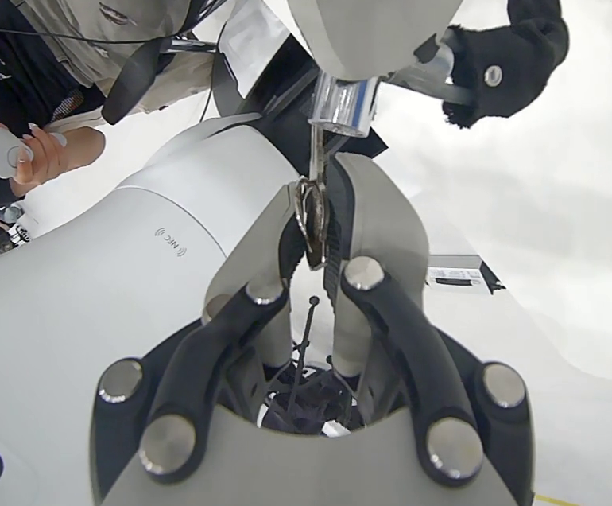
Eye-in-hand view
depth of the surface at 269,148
~540mm.
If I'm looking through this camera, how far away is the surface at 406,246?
~85mm.
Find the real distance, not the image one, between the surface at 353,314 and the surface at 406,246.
~19mm.
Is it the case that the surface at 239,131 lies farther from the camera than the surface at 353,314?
Yes.
